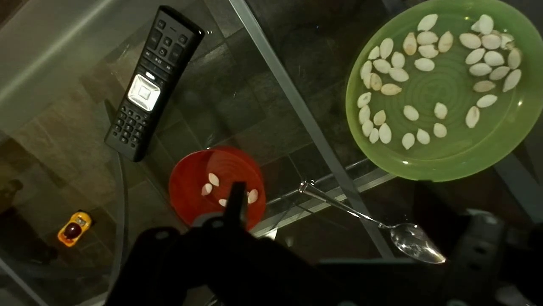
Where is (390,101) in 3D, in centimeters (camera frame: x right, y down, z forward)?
(12.7, -5.8, 33.8)

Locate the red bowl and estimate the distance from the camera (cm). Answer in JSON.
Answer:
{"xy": [231, 164], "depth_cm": 39.9}

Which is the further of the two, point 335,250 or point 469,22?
point 335,250

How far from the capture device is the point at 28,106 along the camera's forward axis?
45.8cm

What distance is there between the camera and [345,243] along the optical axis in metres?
0.441

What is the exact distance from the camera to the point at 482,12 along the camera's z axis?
0.286 m

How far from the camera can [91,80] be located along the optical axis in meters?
0.432

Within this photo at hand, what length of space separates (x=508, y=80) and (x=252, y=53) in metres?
0.264

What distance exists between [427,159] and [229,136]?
0.242 m

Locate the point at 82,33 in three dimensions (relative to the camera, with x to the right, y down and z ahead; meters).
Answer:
(-0.247, -0.156, 0.402)

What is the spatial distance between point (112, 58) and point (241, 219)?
384 mm

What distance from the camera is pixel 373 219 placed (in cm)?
41.4

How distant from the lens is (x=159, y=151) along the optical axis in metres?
0.441

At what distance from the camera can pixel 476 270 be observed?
8.3 centimetres

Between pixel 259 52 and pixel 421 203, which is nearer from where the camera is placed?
pixel 421 203

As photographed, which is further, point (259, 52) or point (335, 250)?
point (335, 250)

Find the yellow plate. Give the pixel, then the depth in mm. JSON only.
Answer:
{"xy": [467, 153], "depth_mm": 338}

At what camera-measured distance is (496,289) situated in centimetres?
7.5

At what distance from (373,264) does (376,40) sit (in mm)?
274

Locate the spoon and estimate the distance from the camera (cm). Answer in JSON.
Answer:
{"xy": [407, 238], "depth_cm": 39.5}
